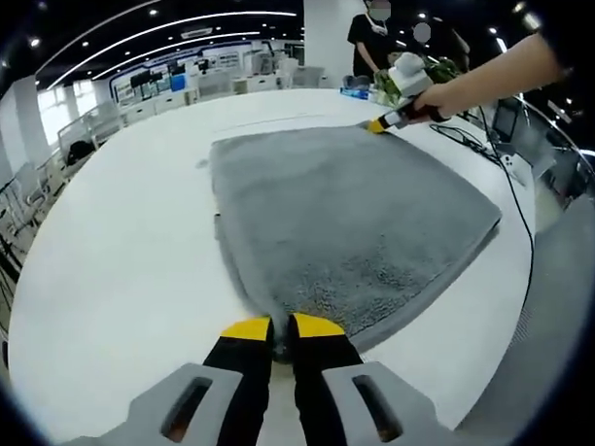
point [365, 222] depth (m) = 0.176
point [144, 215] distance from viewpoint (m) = 0.199
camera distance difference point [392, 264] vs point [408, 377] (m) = 0.053
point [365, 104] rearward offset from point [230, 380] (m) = 0.647
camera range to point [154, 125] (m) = 0.551
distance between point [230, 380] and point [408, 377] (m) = 0.114
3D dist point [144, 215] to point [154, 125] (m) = 0.592
